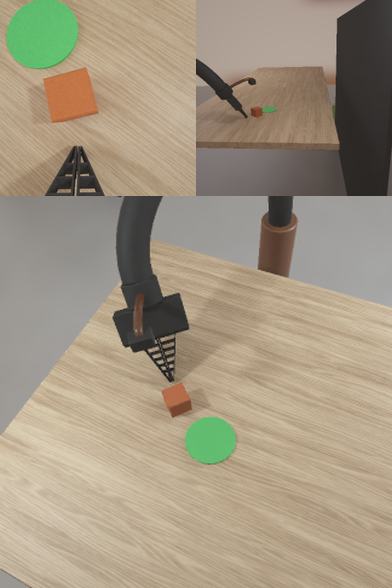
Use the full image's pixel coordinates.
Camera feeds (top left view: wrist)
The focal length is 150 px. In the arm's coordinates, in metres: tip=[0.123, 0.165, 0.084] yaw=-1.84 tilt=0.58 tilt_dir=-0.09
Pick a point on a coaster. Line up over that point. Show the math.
Coaster: at (42, 34)
Where the gripper would land: (78, 149)
Offset right in the picture ≈ -0.045 m
Offset up in the picture ≈ 0.139 m
Picture right, in the arm's axes = (cos(yaw), sin(yaw)) = (cos(-1.84), sin(-1.84)) = (-0.266, -0.964)
Picture up, in the arm's axes = (-sin(yaw), cos(yaw)) = (0.964, -0.266)
Move = offset right × picture right + offset up × picture up = -0.045 × (-0.266, -0.964) + 0.139 × (0.964, -0.266) = (0.146, 0.006) m
New position = tip + move = (0.123, 0.165) + (0.146, 0.006) = (0.269, 0.171) m
Distance to move = √(0.146² + 0.006²) = 0.146 m
Lined up to begin with (within 0.02 m)? 0.146 ≥ 0.02, so no
